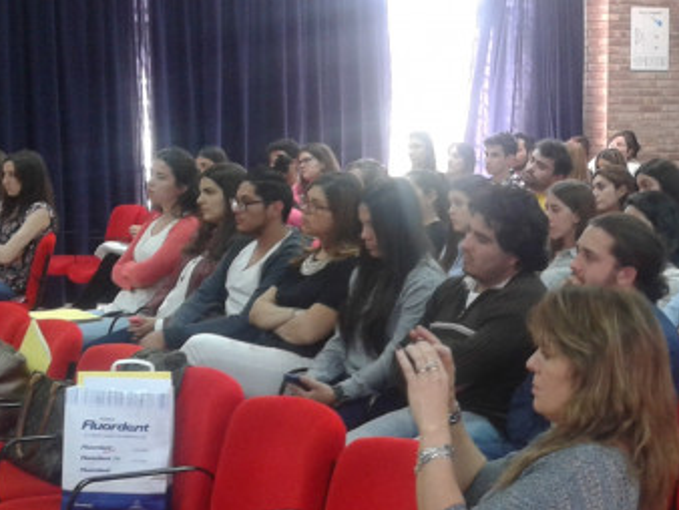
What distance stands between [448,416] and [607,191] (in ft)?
14.5

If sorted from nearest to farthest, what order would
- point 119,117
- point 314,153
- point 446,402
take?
point 446,402
point 314,153
point 119,117

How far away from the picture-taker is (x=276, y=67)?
10.5 meters

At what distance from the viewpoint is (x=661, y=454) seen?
226cm

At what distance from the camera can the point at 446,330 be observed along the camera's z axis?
3.80 m

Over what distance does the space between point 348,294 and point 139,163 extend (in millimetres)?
5723

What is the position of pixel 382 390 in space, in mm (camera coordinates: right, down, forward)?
(137, 427, 4334)

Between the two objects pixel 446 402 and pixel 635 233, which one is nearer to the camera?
pixel 446 402

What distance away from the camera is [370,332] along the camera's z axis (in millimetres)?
4420

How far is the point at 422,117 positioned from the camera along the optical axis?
11.4 meters

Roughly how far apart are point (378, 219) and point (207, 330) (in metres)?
1.11

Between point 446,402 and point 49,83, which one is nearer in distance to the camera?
point 446,402

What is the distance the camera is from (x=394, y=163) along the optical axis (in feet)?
37.1

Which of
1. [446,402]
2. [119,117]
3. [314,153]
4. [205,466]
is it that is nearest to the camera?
[446,402]

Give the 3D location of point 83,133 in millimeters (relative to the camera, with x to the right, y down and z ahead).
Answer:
(-1739, -830, 9794)

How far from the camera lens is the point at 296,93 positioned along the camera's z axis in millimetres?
10568

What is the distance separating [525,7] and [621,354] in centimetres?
932

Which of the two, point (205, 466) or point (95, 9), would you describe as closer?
point (205, 466)

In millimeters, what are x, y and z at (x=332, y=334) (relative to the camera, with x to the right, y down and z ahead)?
(-21, 270, 4699)

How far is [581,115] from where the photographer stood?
1156 cm

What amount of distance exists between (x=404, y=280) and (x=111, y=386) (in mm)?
1211

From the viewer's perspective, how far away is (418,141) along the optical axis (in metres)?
9.50

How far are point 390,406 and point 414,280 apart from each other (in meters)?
0.41
